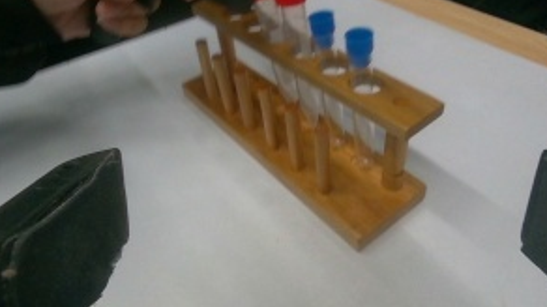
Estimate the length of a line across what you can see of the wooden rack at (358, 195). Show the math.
Physical size ≈ 20.9 cm
Edges: (201, 73), (424, 188)
Size in pixels = √((424 − 201)² + (188 − 73)²) = 251 px
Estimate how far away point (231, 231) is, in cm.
28.5
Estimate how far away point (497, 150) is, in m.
0.320
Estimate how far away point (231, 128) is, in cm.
34.6
